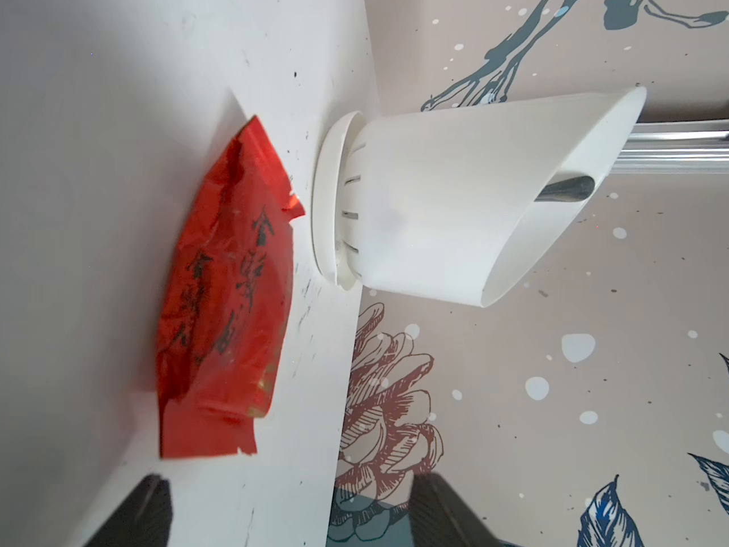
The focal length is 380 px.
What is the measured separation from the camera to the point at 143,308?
3.84 inches

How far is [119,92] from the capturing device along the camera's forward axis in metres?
0.083

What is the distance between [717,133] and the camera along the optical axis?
490 millimetres

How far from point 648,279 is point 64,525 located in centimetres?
55.3

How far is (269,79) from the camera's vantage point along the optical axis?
0.164 metres

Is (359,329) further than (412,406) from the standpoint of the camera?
Yes

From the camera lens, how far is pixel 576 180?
295 millimetres

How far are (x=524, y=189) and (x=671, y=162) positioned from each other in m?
0.412

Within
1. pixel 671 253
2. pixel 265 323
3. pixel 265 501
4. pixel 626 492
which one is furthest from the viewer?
pixel 671 253

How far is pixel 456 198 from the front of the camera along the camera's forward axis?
0.701 ft

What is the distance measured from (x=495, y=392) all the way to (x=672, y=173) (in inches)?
12.25

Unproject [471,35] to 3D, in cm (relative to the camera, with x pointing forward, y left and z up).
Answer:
(43.3, -10.8, 23.7)

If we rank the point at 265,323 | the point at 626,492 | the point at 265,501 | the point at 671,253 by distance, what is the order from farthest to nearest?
1. the point at 671,253
2. the point at 626,492
3. the point at 265,501
4. the point at 265,323

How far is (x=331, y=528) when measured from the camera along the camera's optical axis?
45.6cm

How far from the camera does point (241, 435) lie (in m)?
0.125

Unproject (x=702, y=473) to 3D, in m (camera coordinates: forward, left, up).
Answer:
(0.431, -0.313, -0.178)

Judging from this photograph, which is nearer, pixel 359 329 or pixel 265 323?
pixel 265 323

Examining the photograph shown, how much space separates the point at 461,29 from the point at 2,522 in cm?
49.1

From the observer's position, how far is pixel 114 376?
8.9 cm

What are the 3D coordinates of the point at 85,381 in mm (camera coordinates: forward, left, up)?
(80, 66, -24)

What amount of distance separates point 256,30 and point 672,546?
0.538 meters

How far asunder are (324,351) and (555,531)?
1.049ft
